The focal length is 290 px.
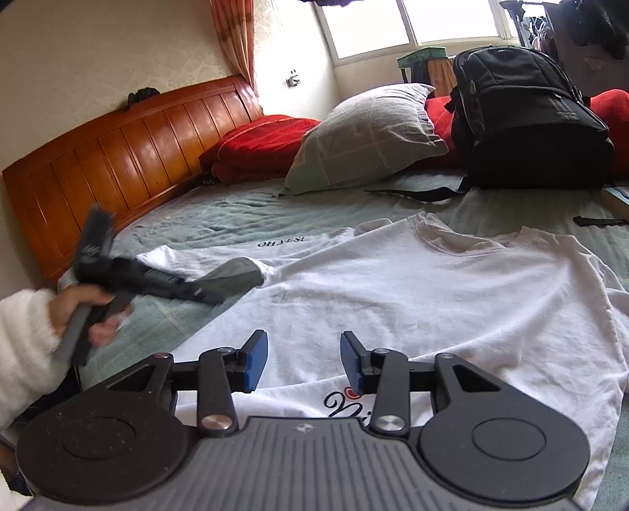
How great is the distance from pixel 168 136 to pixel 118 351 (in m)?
1.23

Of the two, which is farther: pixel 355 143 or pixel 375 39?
pixel 375 39

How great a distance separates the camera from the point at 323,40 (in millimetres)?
2062

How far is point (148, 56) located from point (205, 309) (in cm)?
153.2

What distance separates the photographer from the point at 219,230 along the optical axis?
0.67 m

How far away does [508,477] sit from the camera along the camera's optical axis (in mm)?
34

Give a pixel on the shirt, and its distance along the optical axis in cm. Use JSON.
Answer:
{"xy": [412, 298], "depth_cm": 28.8}

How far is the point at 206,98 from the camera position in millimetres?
1339

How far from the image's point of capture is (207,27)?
1244 mm

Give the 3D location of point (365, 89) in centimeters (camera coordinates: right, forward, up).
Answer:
(51.7, 217.7, 158.3)

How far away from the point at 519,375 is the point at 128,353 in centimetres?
44.9

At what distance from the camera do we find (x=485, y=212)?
1.322 feet

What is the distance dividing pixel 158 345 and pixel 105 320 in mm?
96

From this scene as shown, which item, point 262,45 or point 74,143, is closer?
point 74,143

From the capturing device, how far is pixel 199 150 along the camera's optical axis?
134.9 cm

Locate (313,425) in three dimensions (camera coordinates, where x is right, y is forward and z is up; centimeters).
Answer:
(0.1, 5.7, -3.3)

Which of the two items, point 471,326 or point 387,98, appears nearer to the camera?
point 471,326

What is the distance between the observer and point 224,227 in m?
0.68
